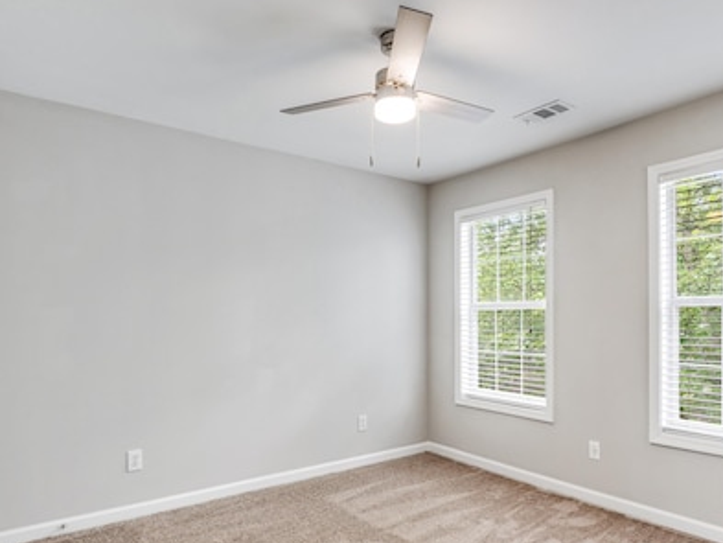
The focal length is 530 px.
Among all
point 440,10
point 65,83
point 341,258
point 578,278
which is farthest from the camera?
point 341,258

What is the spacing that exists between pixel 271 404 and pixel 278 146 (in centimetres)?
192

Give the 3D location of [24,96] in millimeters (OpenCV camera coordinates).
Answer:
(-1910, -979, 3119)

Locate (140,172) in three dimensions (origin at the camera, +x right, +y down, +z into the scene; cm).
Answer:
(-141, -62, 347)

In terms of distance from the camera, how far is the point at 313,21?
7.74 feet

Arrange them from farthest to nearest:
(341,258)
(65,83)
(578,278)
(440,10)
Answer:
1. (341,258)
2. (578,278)
3. (65,83)
4. (440,10)

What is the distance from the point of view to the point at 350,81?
115 inches

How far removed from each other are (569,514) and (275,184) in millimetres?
3089

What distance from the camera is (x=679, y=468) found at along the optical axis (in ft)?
10.1

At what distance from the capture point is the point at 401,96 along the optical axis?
7.58ft

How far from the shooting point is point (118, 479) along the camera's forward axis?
10.6 ft

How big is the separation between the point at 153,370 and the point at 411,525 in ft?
6.29

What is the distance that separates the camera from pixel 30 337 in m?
3.02

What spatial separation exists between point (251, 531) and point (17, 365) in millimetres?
1641

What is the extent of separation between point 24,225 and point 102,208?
0.42m

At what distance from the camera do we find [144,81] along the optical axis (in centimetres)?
293

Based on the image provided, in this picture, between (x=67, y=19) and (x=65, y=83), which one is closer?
(x=67, y=19)

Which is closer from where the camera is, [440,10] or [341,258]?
[440,10]

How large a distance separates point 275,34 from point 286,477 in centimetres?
302

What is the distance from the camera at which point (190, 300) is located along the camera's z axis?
3.60 meters

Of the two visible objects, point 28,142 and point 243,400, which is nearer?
point 28,142

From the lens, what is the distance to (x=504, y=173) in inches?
172

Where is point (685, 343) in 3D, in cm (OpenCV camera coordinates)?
(198, 45, 318)
